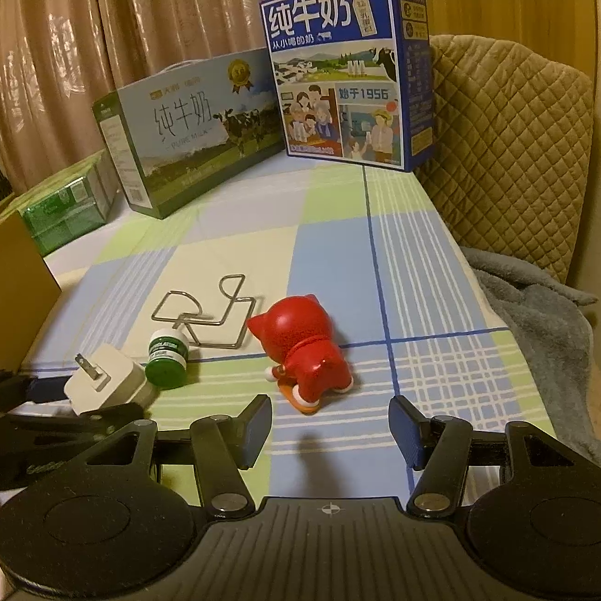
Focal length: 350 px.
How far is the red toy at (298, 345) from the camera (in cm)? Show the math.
Actual size ≈ 6.5 cm
Edge pixels: (279, 300), (321, 398)
Size in the image = √((321 − 279)² + (398 − 300)²) = 107 px
Depth = focal length × actual size / size in the image = 350 × 6.5 / 107 = 21.3 cm
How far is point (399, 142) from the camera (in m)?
0.410
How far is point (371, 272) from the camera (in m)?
0.292
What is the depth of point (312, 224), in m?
0.363
